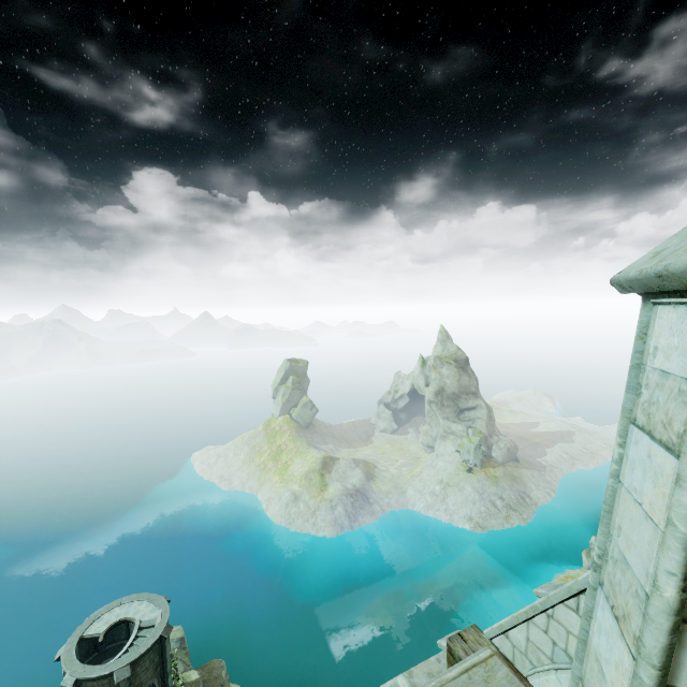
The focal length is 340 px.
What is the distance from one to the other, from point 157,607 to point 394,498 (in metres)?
48.2

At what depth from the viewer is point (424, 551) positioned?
58.0 metres

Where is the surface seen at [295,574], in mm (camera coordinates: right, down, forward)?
(-7648, 37039, 55000)

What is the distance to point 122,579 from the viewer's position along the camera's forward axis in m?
61.2

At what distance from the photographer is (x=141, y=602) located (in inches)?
1134

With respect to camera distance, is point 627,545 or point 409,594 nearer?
point 627,545

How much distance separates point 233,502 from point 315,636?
32250 millimetres

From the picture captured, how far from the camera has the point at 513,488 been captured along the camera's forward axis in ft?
219

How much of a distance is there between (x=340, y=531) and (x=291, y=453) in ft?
72.9

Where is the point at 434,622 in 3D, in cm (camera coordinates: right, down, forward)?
(1258, 3862, 4762)

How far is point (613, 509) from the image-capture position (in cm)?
217

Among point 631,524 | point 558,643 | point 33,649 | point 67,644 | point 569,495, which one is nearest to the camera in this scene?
point 631,524

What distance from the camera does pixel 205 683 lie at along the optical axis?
35156 millimetres

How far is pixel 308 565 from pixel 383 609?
1300cm

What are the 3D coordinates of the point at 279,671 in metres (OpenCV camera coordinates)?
(-8.29, 42.54, 44.56)

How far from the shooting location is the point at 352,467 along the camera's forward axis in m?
72.6

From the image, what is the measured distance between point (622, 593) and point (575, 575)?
63.9 m

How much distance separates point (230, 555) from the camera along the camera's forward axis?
61219 mm

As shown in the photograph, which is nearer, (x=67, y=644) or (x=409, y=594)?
(x=67, y=644)

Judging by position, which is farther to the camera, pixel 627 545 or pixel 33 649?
pixel 33 649

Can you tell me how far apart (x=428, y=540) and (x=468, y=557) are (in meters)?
6.99

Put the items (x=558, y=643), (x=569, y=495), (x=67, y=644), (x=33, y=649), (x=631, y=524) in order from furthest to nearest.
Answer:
(x=569, y=495)
(x=33, y=649)
(x=67, y=644)
(x=558, y=643)
(x=631, y=524)

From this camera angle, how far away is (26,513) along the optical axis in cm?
7894
